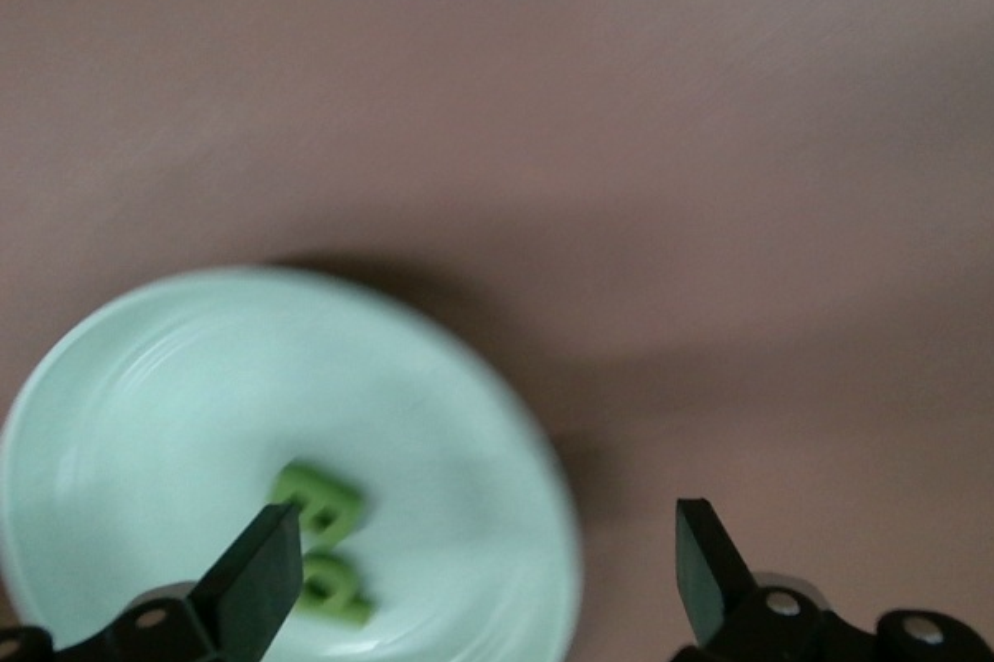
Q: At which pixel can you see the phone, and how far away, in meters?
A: Not in view.
